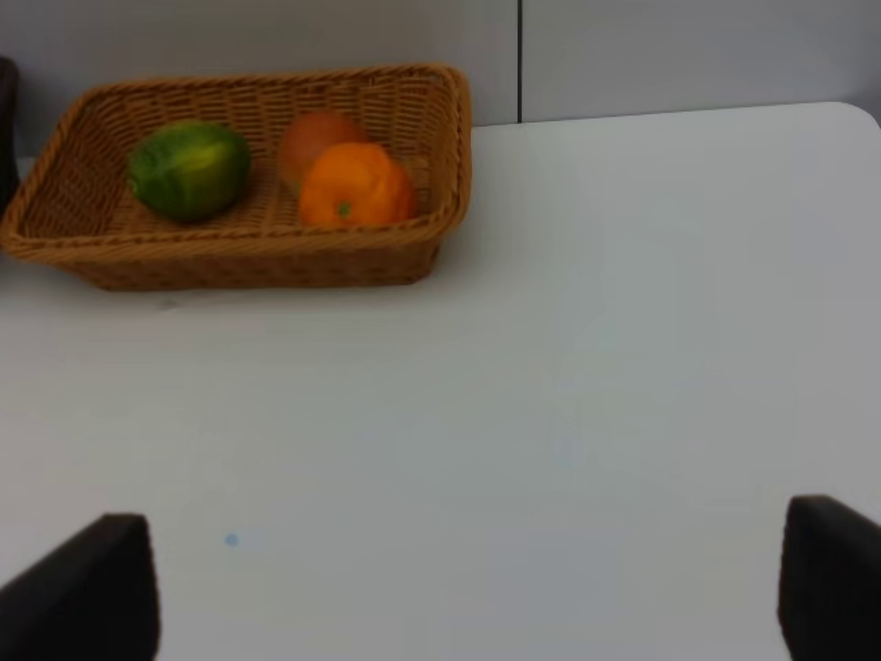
From where this photo was taken, how far away is the tan basket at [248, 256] (mm)? Answer: 516
Tell me if the tan basket is further right than the fingers. Answer: No
